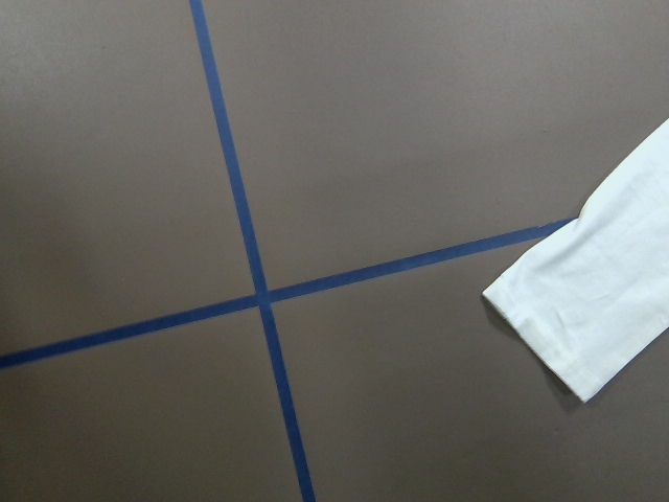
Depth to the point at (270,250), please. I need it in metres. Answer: 0.39 metres
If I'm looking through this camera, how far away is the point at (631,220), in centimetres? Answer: 40 centimetres
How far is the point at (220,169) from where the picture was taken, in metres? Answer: 0.39 metres
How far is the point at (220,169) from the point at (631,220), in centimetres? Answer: 34 centimetres
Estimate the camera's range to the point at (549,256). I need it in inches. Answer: 16 inches
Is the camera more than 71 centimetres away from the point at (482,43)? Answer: No
